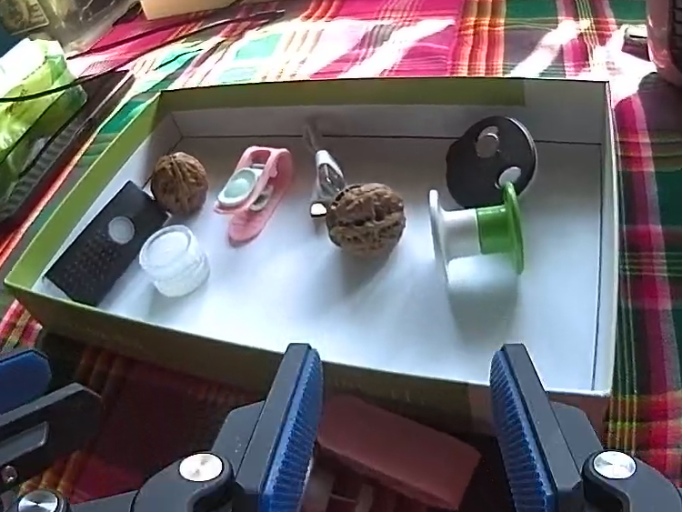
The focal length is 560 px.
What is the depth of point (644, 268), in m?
0.20
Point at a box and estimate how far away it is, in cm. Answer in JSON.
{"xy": [396, 337], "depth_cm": 19.5}
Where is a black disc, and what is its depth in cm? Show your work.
Position in the image: (473, 177)
Edges: (446, 183), (533, 141)
Span in the image = √((533 - 446)² + (183 - 141)²) = 97 px
Actual span ≈ 4.1 cm
Depth = focal length × actual span / span in the image = 560 × 4.1 / 97 = 23.7 cm
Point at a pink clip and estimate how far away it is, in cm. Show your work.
Position in the image: (260, 177)
Edges: (227, 234), (279, 148)
Span in the image = √((279 - 227)² + (234 - 148)²) = 100 px
Actual span ≈ 4.6 cm
Depth = focal length × actual span / span in the image = 560 × 4.6 / 100 = 25.8 cm
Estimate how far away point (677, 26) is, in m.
0.24
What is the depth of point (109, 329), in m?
0.19
